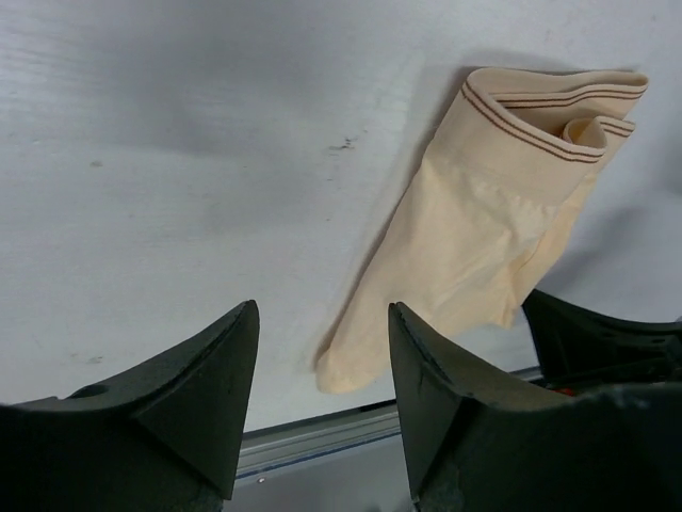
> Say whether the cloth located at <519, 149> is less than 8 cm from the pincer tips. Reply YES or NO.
NO
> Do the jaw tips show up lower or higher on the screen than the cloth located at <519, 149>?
lower
